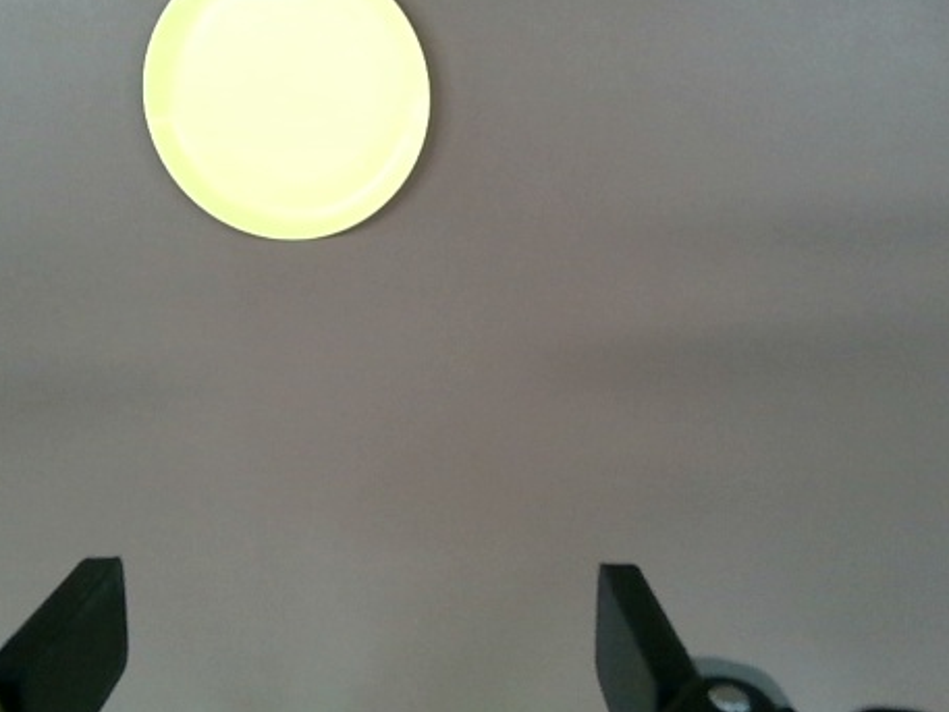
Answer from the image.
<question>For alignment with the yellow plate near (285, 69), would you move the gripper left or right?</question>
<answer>Left</answer>
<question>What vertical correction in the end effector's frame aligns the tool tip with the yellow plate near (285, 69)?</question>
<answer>Up by 16.2 centimetres</answer>
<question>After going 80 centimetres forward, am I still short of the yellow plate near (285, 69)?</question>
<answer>No</answer>
